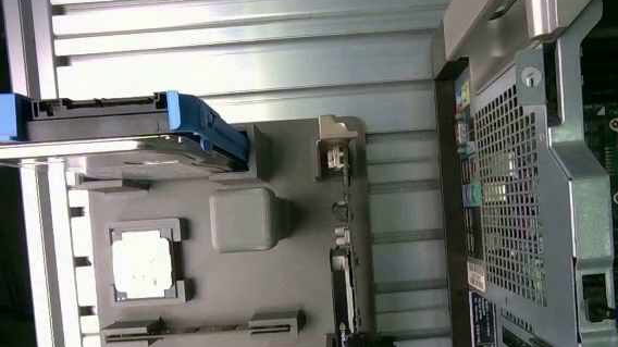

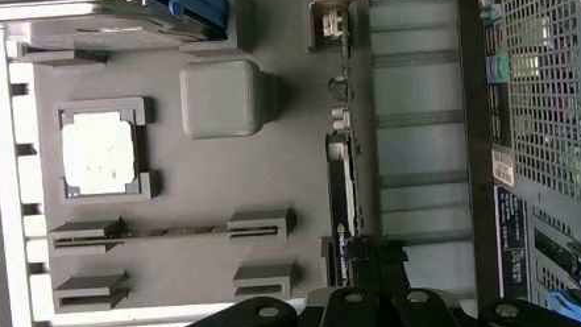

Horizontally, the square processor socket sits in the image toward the left.
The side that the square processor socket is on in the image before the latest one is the left.
